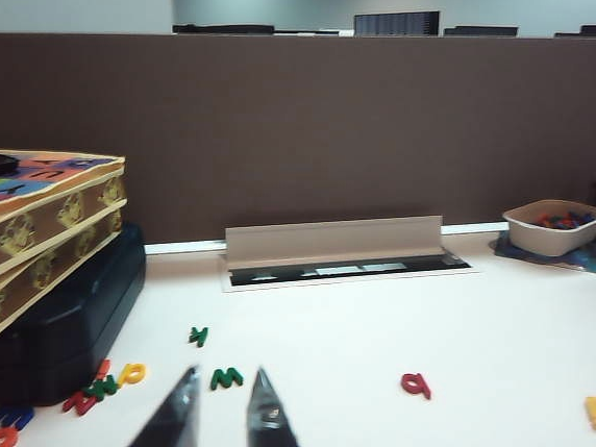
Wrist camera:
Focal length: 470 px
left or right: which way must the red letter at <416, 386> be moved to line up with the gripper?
left
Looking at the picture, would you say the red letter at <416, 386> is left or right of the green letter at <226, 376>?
right
